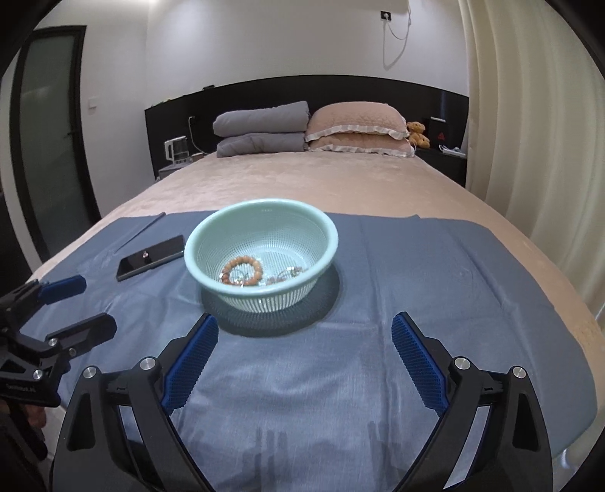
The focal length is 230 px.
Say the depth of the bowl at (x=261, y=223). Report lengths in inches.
It's about 15.0 in away.

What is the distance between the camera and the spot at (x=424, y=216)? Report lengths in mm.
The spot at (x=424, y=216) sits about 498 mm away.

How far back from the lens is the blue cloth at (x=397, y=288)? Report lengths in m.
0.304 m or so.

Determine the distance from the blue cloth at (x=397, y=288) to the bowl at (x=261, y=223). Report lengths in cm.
About 23.7 cm, straight-line.

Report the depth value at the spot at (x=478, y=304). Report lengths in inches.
I'd say 10.0 in.

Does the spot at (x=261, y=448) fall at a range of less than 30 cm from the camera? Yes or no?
yes

